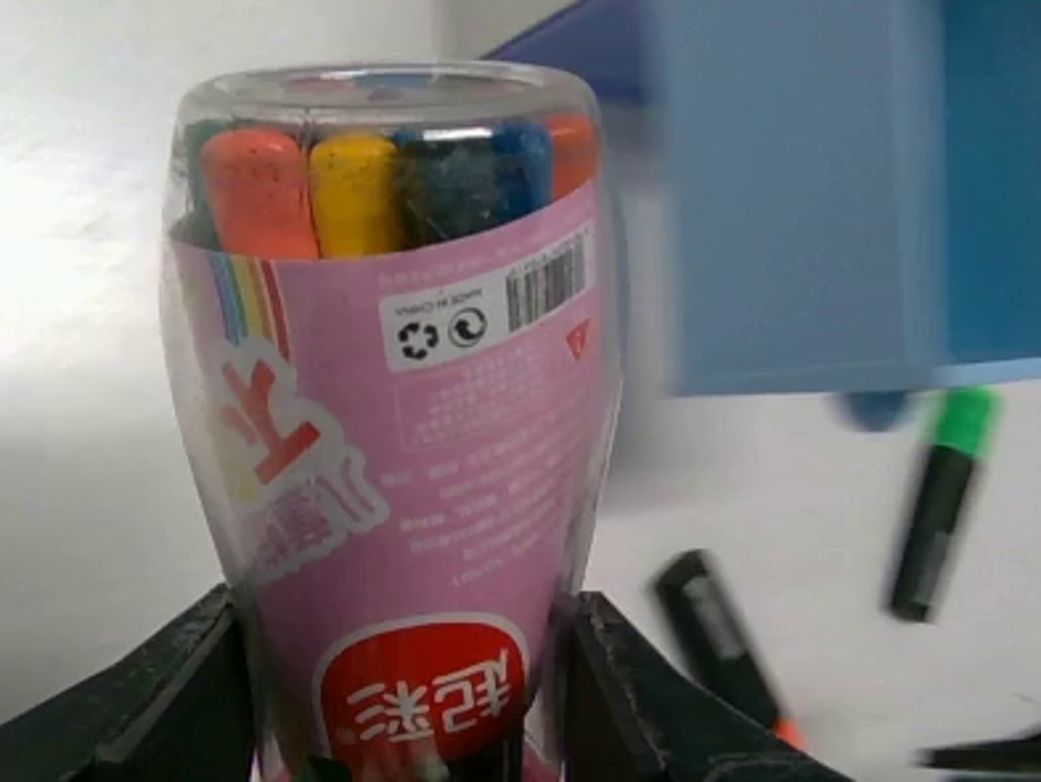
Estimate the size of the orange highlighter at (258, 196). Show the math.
True size: about 1.1 cm
Endpoints: (248, 129), (267, 255)
Size in the image = sqrt((267 - 248)^2 + (255 - 129)^2) = 127 px
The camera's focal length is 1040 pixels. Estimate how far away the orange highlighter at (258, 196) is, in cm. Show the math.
Distance from the camera = focal length * true size / size in the image = 1040 * 1.1 / 127 = 9.0 cm
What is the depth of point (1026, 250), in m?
0.248
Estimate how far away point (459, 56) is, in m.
0.314
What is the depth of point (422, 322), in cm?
9.6
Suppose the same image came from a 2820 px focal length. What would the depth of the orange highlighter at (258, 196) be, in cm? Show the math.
Distance from the camera = focal length * true size / size in the image = 2820 * 1.1 / 127 = 24.4 cm
